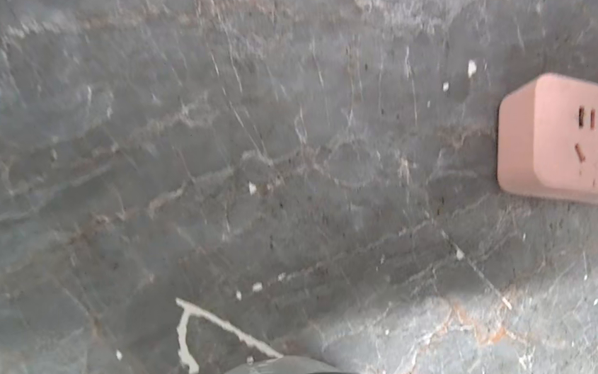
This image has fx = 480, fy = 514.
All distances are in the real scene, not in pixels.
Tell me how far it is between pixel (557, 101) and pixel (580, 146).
approximately 20 mm
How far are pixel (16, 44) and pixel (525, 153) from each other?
approximately 185 mm
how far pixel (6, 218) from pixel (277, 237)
approximately 87 mm
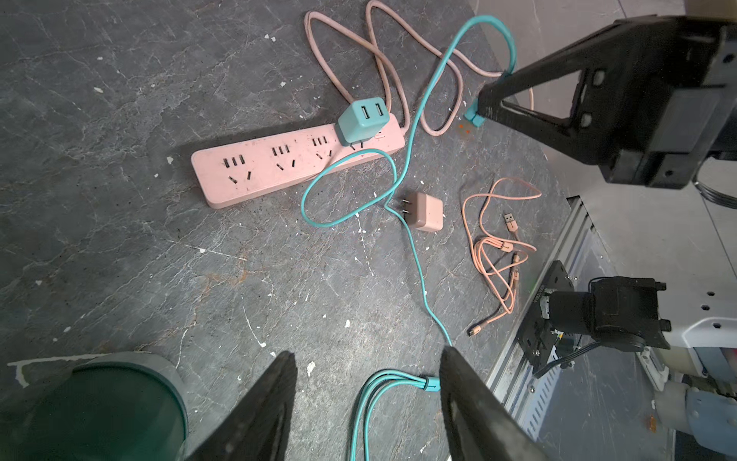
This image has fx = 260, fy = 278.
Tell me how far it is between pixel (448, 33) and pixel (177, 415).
approximately 597 mm
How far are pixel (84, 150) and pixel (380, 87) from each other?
approximately 311 mm
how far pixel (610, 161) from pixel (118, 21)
approximately 384 mm
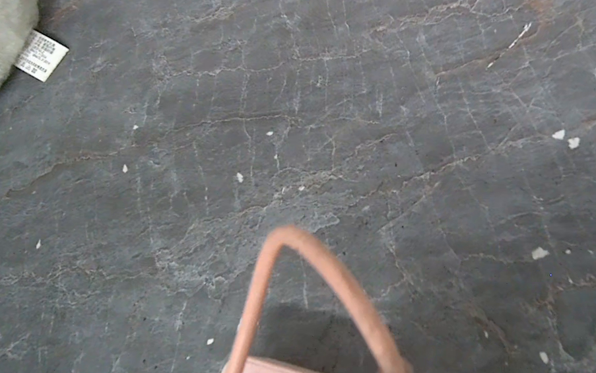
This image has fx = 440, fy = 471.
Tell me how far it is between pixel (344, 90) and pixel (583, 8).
approximately 134 mm
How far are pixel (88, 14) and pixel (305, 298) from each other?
approximately 245 mm
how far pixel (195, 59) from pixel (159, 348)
approximately 152 mm
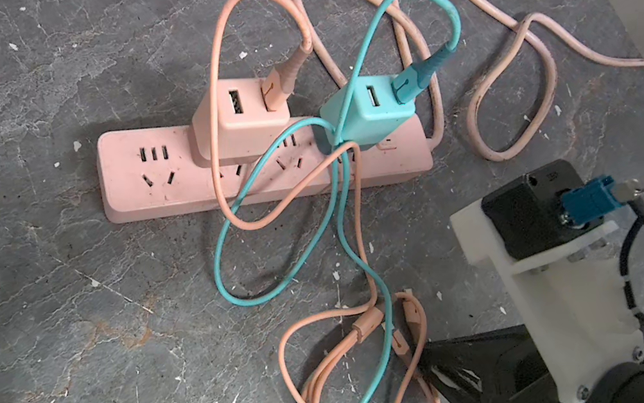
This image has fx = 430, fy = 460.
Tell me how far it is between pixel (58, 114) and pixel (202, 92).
approximately 96 mm
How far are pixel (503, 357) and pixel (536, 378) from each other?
approximately 17 mm
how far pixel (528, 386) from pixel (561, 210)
approximately 76 mm
